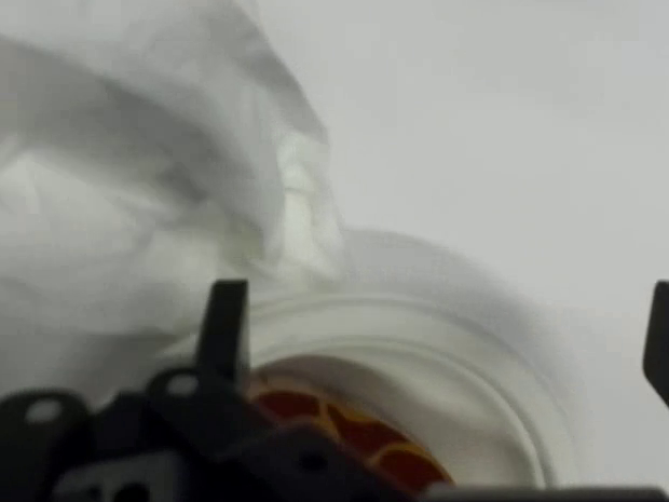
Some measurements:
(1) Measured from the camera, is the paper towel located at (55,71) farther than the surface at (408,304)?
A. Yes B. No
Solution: B
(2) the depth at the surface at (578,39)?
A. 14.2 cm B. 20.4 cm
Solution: B
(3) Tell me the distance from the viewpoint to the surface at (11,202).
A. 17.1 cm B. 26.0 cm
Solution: A
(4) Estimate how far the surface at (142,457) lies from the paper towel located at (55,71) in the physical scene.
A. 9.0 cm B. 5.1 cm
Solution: A
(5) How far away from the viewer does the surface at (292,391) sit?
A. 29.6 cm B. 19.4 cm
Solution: B
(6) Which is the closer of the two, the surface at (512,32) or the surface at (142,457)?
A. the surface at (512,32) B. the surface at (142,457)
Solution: B
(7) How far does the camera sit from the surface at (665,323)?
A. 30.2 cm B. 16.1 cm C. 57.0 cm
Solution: B
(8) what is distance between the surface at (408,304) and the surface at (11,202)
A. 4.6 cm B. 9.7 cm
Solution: B
